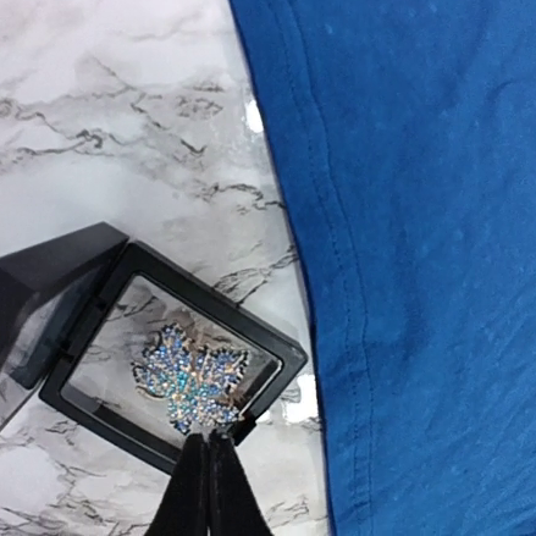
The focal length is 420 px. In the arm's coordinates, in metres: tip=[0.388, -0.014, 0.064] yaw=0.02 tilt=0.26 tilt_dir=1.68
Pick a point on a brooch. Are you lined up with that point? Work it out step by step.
Brooch: at (180, 371)
Where the gripper would land: (212, 374)
Error right in the image ≈ -0.010 m
Error up in the image ≈ 0.001 m
Image right, in the arm's axes = (cos(yaw), sin(yaw)) = (cos(0.02), sin(0.02)) = (1.000, 0.020)
Image up, in the arm's axes = (-sin(yaw), cos(yaw)) = (-0.020, 1.000)
Move = error right · image right + error up · image up = -0.010 · (1.000, 0.020) + 0.001 · (-0.020, 1.000) = (-0.010, 0.001) m
Target = tip + move = (0.388, -0.014) + (-0.010, 0.001) = (0.378, -0.013) m
Distance to move = √((-0.010)² + 0.001²) = 0.010 m
Lined up (within 0.02 m)? 0.010 < 0.02, so yes
